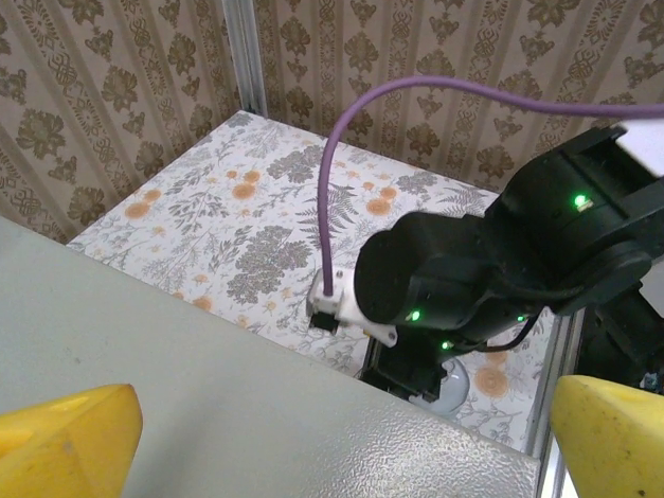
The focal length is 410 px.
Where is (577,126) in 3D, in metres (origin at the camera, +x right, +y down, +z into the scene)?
(0.384, -0.191, 0.634)

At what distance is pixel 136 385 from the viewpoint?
14.4 centimetres

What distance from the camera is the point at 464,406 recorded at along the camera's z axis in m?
0.48

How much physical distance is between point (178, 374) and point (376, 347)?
20.8cm

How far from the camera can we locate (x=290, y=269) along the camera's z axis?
2.032 ft

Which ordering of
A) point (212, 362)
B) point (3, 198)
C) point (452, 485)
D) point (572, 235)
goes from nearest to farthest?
point (452, 485) < point (212, 362) < point (572, 235) < point (3, 198)

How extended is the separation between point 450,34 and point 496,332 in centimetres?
53.9

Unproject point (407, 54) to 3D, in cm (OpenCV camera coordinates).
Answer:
(12.8, -33.2, 69.9)

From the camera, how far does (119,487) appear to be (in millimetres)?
87

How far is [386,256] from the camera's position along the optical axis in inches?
9.70

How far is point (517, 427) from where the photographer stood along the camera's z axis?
18.39 inches

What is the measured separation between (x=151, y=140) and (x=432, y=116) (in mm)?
515

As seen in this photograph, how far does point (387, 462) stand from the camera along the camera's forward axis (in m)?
0.13

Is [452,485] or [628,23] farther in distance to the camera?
[628,23]

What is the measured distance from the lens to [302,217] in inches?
27.18

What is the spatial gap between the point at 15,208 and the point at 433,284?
2.040 ft

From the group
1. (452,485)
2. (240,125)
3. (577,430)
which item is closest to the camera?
(577,430)

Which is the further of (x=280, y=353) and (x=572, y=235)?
(x=572, y=235)

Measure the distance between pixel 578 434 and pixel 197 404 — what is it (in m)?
0.11

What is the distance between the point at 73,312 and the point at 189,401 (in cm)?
6.5

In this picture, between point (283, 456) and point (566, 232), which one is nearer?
point (283, 456)

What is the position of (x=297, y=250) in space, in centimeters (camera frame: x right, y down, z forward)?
(-5.4, 0.2, 64.4)

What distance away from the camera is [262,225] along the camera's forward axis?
2.230 ft
